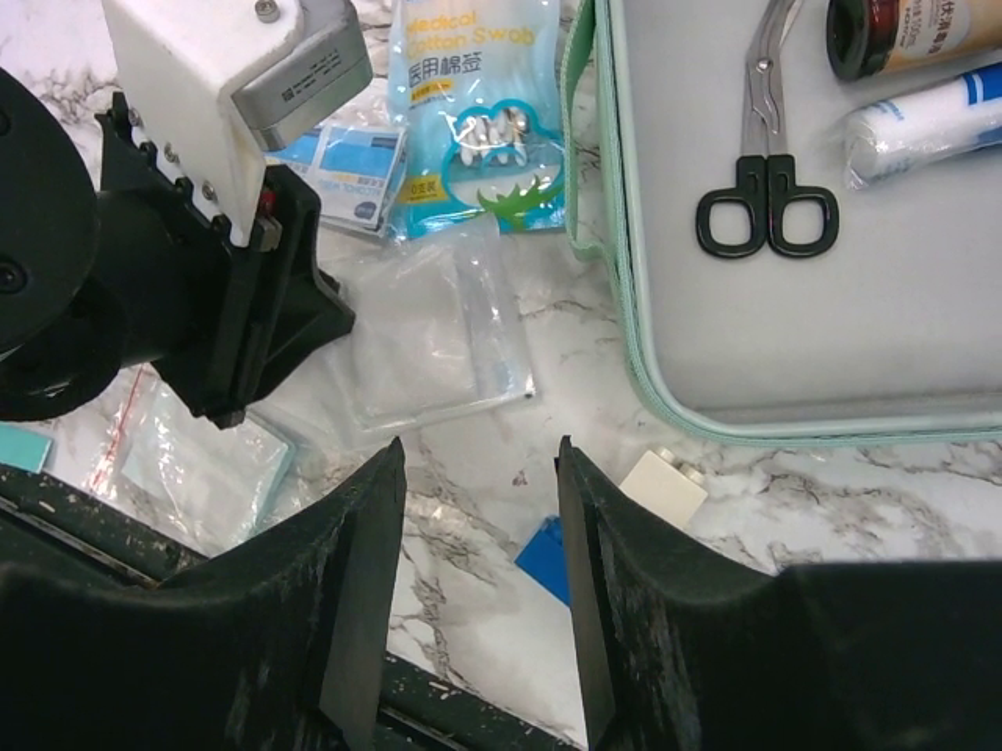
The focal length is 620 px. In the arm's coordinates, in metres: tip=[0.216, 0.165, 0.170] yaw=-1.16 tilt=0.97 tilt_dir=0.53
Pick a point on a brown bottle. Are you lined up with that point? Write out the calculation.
Brown bottle: pixel (874, 35)
Going straight down, the gripper lands at: (545, 444)
Gap right in the picture ≈ 0.140 m
Gap up in the picture ≈ 0.164 m
Picture right, in the arm's axes = (cos(yaw), sin(yaw)) = (cos(-1.16), sin(-1.16)) = (0.399, -0.917)
Picture up, in the arm's axes = (-sin(yaw), cos(yaw)) = (0.917, 0.399)
Move = gap right × picture right + gap up × picture up = 0.140 × (0.399, -0.917) + 0.164 × (0.917, 0.399) = (0.206, -0.063) m
New position = tip + move = (0.216, 0.165) + (0.206, -0.063) = (0.422, 0.102) m
Distance to move = √(0.206² + (-0.063)²) = 0.215 m
Lined up (within 0.02 m)? 0.215 ≥ 0.02, so no
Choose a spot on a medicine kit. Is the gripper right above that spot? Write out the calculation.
Medicine kit: pixel (805, 285)
Going straight down, the gripper lands at: (545, 444)
Gap right in the picture ≈ 0.121 m
Gap up in the picture ≈ 0.072 m
Picture right, in the arm's axes = (cos(yaw), sin(yaw)) = (cos(-1.16), sin(-1.16)) = (0.399, -0.917)
Picture up, in the arm's axes = (-sin(yaw), cos(yaw)) = (0.917, 0.399)
Move = gap right × picture right + gap up × picture up = 0.121 × (0.399, -0.917) + 0.072 × (0.917, 0.399) = (0.114, -0.082) m
New position = tip + move = (0.216, 0.165) + (0.114, -0.082) = (0.330, 0.083) m
Distance to move = √(0.114² + (-0.082)²) = 0.140 m
Lined up (within 0.02 m)? 0.140 ≥ 0.02, so no
